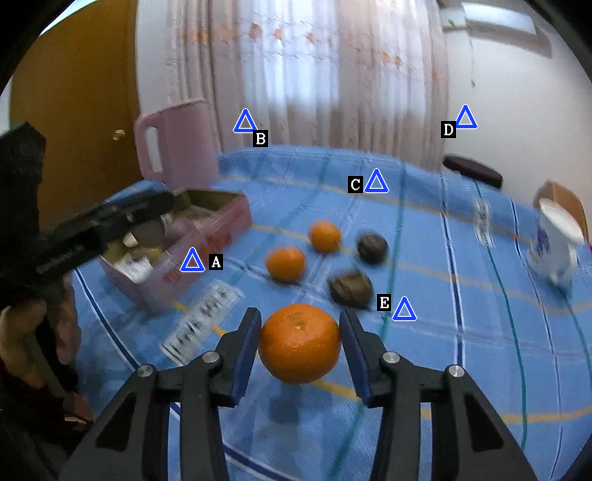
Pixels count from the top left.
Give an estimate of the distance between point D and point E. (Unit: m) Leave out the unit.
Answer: 2.549
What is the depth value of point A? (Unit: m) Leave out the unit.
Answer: 0.231
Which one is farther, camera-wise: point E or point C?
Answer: point C
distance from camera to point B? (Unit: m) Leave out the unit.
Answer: 0.991
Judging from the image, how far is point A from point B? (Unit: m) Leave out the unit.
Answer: 1.039
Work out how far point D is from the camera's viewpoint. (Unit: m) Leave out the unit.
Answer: 1.523
